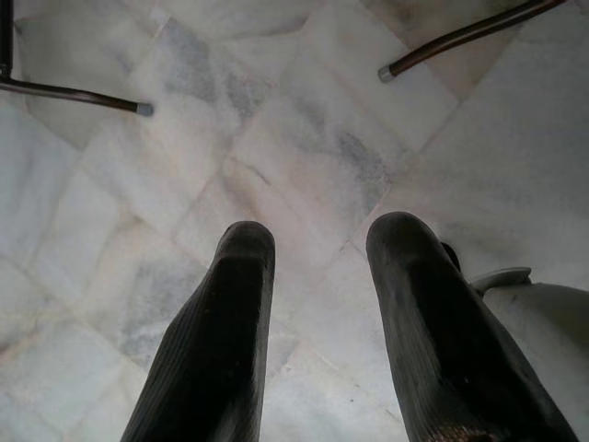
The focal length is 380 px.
nearer to lens (the surface at x=332, y=426 / the surface at x=23, y=331) = the surface at x=332, y=426
camera-to-surface at x=171, y=276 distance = 745 mm
the floor located at x=276, y=120 distance from lens = 692 mm
camera proximity the surface at x=249, y=48 vs the surface at x=33, y=72 = the surface at x=249, y=48
the floor located at x=276, y=120 / the surface at x=28, y=315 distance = 691 mm
viewer distance to the surface at x=28, y=315 = 829 mm
